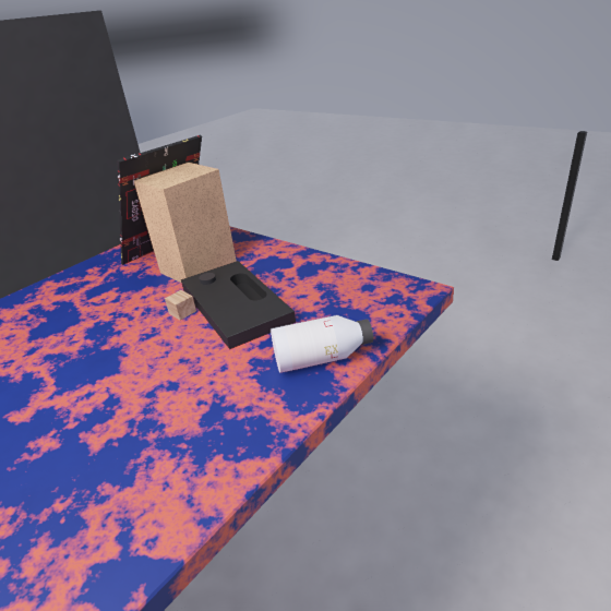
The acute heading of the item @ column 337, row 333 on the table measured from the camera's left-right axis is 13 degrees.
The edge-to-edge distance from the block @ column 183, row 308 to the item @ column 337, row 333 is 0.171 meters.
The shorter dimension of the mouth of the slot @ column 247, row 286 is 0.029 meters.
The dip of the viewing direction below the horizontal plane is 33 degrees.
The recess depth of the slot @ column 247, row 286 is 0.019 meters.
